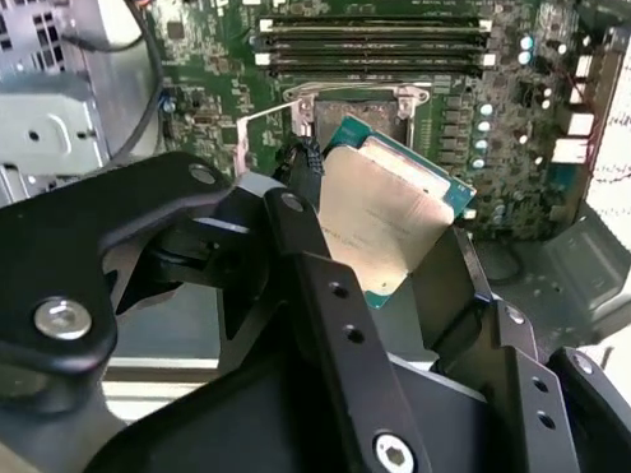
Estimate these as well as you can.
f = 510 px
<question>i need the depth for the point at column 404, row 86
Report lengths in centimeters. Number only.</question>
<answer>35.1</answer>
<question>need distance the point at column 553, row 435 to the point at column 553, row 468
Report lengths in centimeters. Number only.</question>
<answer>0.8</answer>
<question>distance from camera to the point at column 553, row 468? Report lengths in centimeters. Number only.</question>
<answer>7.5</answer>
